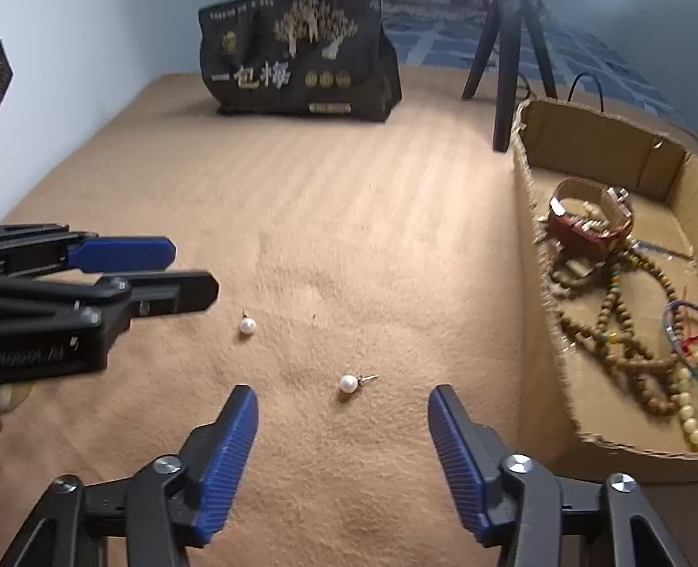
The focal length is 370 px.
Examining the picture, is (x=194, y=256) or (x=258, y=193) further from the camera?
(x=258, y=193)

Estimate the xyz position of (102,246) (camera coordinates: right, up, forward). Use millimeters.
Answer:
(-121, 20, 153)

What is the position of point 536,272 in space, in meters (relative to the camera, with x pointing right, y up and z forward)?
(0.077, 0.005, 0.139)

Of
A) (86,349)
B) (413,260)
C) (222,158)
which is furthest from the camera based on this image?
(222,158)

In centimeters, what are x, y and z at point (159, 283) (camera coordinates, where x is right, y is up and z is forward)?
(-7.3, 0.0, 13.0)

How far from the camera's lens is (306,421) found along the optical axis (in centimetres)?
16.1

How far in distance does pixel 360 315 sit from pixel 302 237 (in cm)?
7.5

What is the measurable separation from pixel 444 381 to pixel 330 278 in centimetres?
8.9

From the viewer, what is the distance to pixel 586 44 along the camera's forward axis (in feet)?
2.619

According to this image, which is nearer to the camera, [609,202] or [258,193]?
[609,202]

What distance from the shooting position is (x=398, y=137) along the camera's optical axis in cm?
32.6

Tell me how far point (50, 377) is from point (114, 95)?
640 millimetres

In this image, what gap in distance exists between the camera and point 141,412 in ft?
0.551

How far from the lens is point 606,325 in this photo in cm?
16.3

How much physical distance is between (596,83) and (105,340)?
2.535 feet

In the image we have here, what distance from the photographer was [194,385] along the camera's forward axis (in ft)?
0.579

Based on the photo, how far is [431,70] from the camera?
0.465 metres

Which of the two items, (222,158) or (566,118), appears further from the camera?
(222,158)

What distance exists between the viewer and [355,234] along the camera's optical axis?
0.240 m

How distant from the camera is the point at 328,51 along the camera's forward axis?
0.321 m

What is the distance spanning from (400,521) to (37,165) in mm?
627

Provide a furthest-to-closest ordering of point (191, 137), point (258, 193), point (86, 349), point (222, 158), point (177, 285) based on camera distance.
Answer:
point (191, 137), point (222, 158), point (258, 193), point (177, 285), point (86, 349)

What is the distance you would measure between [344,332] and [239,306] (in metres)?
0.065
